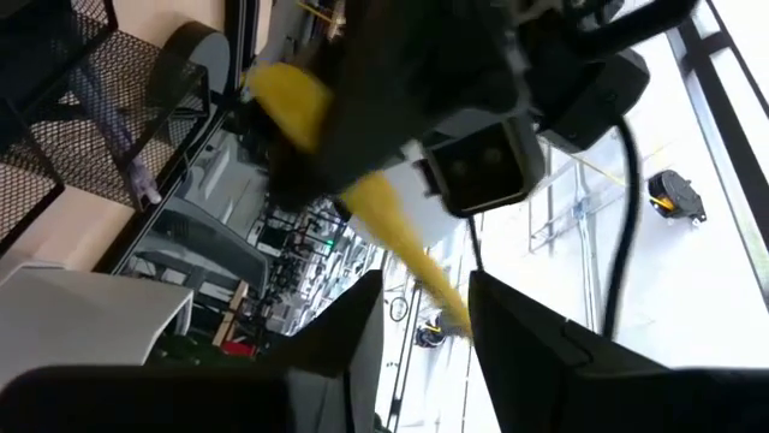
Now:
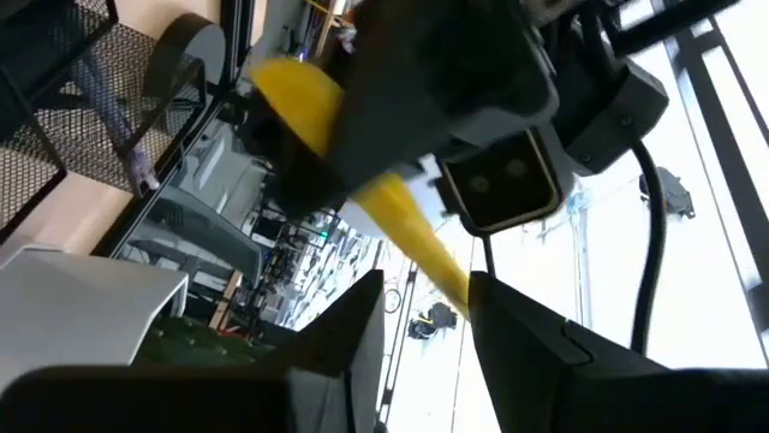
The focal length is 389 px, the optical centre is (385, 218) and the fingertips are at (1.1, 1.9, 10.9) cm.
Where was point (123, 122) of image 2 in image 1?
[122, 132]
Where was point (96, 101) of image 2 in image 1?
[94, 111]
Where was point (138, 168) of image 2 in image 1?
[138, 182]
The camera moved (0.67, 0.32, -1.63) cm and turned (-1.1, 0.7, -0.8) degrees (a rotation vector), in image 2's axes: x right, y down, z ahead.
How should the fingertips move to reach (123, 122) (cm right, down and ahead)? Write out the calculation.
In image 1: (122, 132)
Lens distortion: small
Corrected for the turn = (122, 132) rotated by (1.1, -0.7, 0.8) degrees = (115, 120)
Disparity in x = 115 - 123 = -8 px, too small to triangulate
Depth ~ 25.0 cm
Right of the camera ~ -17.1 cm
Down from the camera ~ -6.3 cm
Offset = (right, down, depth) - fingertips = (-17.1, -6.3, 25.0) - (1.1, 1.9, 10.9) = (-18.2, -8.2, 14.1) cm
If I closed now, would that point be between the fingertips? no
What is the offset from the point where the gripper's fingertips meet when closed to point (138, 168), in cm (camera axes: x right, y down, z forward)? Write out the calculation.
In image 1: (138, 182)
Lens distortion: small
Corrected for the turn = (138, 182) rotated by (1.1, -0.7, 0.8) degrees = (131, 171)
Disparity in x = 131 - 138 = -7 px, too small to triangulate
Depth ~ 25.0 cm
Right of the camera ~ -16.1 cm
Down from the camera ~ -3.2 cm
Offset = (right, down, depth) - fingertips = (-16.1, -3.2, 25.0) - (1.1, 1.9, 10.9) = (-17.2, -5.1, 14.1) cm
If I closed now, would that point be between the fingertips? no
